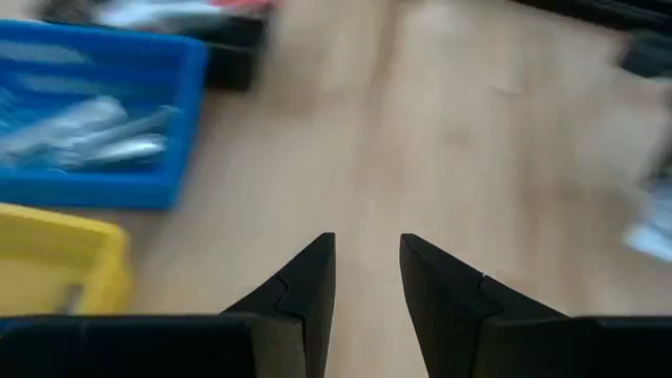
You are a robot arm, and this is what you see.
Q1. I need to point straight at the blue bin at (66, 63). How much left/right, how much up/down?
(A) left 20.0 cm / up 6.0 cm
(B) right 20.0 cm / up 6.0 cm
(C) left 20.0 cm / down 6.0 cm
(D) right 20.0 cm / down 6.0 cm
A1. A

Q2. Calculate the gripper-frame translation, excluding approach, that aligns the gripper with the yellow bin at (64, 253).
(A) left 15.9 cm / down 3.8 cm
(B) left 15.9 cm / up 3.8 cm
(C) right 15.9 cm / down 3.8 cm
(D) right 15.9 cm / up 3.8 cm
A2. A

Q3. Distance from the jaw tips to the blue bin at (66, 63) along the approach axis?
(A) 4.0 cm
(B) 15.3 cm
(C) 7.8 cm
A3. B

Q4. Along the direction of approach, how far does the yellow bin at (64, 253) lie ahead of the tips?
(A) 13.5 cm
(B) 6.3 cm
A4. B

